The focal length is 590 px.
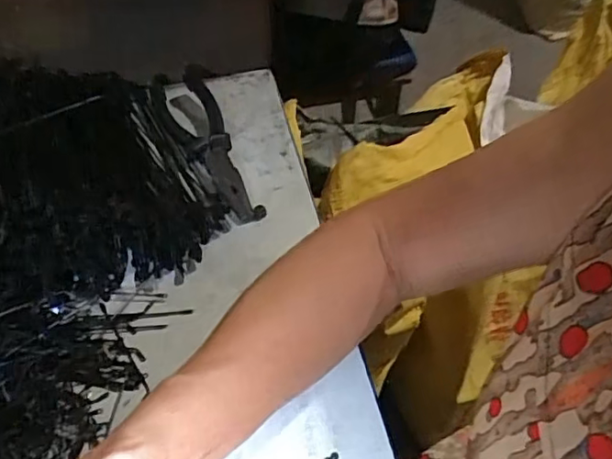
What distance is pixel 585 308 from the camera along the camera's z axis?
0.250m

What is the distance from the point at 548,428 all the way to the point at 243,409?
0.136 meters

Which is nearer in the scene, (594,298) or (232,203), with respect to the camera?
(594,298)

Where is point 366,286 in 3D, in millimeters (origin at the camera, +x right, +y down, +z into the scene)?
(34, 32, 334)

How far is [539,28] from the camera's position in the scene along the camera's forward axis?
1.816 m

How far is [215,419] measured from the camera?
27.4 centimetres

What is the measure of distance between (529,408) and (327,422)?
12.9 cm

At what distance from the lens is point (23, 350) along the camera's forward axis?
357mm

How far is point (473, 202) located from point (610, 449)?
130 mm

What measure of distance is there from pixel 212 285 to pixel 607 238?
0.259m

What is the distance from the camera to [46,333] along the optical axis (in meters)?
0.374

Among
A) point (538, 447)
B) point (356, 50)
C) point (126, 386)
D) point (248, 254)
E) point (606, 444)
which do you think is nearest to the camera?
point (606, 444)

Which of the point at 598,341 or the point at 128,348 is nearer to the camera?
the point at 598,341

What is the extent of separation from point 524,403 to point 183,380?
0.504 feet

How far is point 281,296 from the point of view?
1.047ft

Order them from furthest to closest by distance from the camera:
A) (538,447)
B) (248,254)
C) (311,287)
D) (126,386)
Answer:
(248,254) → (126,386) → (311,287) → (538,447)

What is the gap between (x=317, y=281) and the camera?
327 millimetres

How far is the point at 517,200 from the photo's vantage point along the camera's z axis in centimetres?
29.1

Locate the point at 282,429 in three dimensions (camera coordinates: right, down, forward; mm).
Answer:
(-14, 120, 353)

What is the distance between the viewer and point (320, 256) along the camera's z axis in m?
0.336

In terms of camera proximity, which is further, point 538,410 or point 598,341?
point 538,410

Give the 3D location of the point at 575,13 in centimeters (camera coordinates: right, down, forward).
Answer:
(79.5, -63.9, 180.2)

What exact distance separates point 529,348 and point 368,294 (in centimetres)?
9.2
